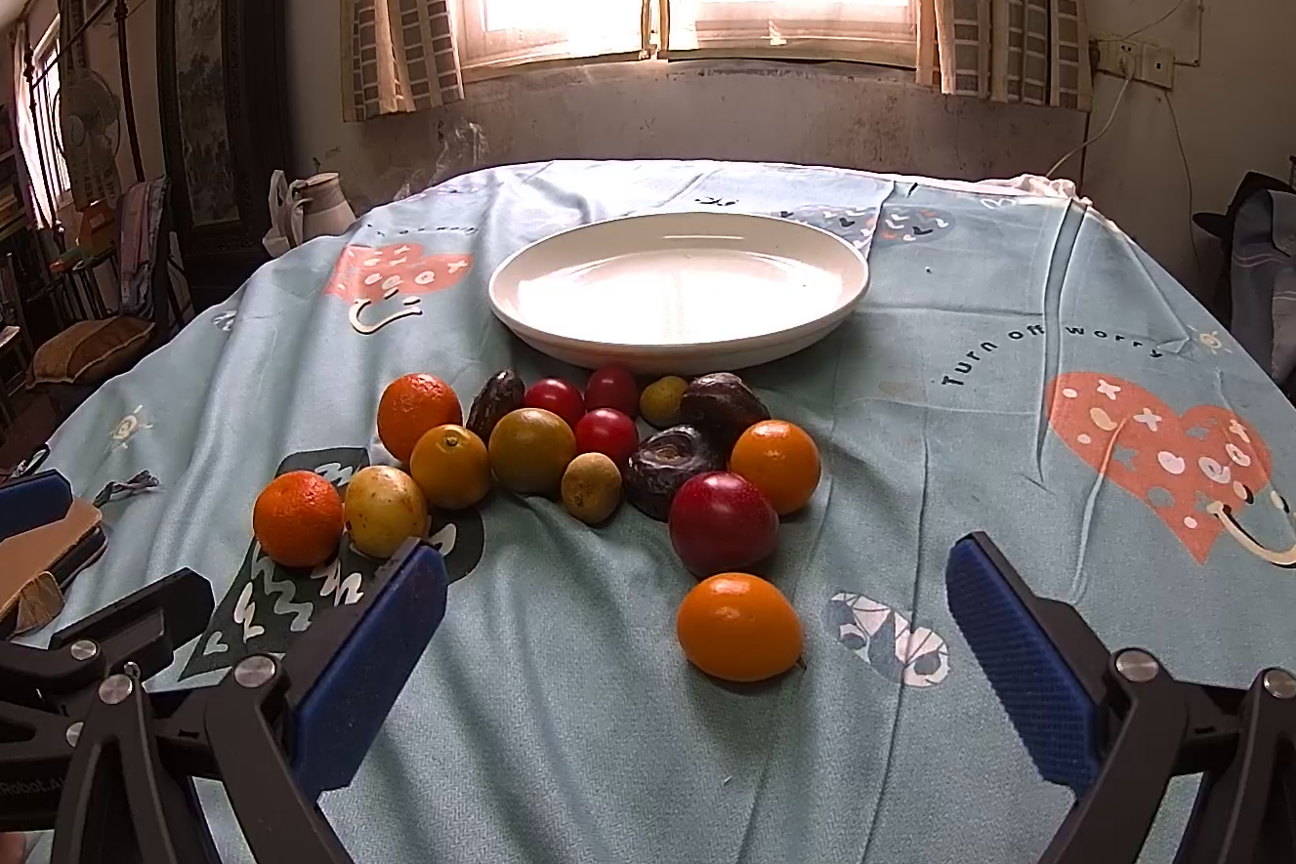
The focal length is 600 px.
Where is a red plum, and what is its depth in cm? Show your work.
Location: (724, 521)
Edges: (669, 531), (775, 514)
Span in the image = √((775 − 669)² + (531 − 514)²) = 107 px
Real span ≈ 3.9 cm
Distance = focal length × real span / span in the image = 600 × 3.9 / 107 = 21.9 cm
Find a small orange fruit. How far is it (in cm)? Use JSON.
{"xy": [740, 627], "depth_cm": 17.0}
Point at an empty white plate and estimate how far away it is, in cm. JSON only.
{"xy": [680, 285], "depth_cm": 44.1}
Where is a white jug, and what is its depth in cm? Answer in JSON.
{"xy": [323, 202], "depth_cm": 99.5}
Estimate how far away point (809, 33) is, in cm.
105.6
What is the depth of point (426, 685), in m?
0.167
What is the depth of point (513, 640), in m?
0.187
